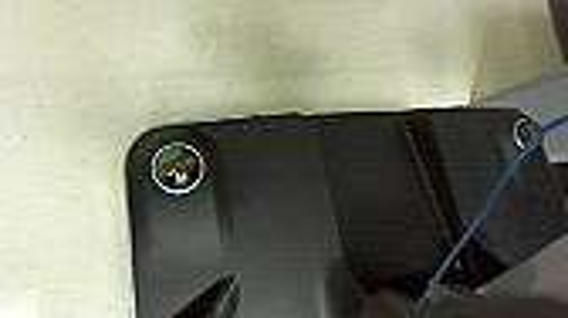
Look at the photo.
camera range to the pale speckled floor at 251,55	68.8 centimeters
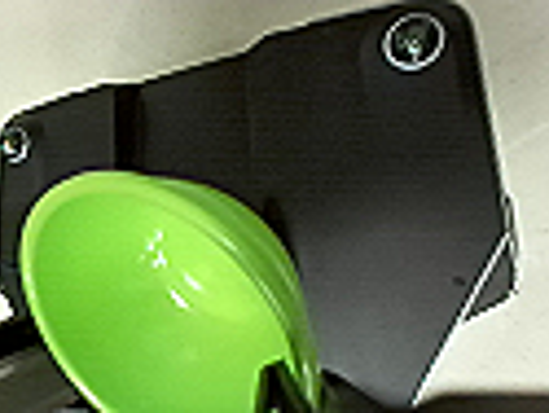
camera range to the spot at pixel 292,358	14.1 centimeters
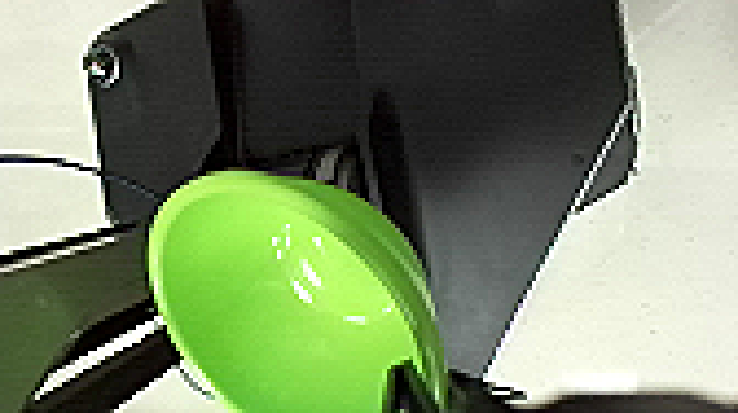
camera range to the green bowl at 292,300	18.5 centimeters
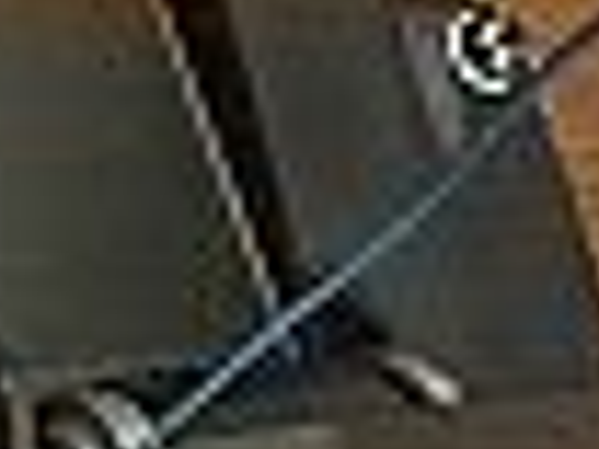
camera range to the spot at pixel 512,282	66.9 centimeters
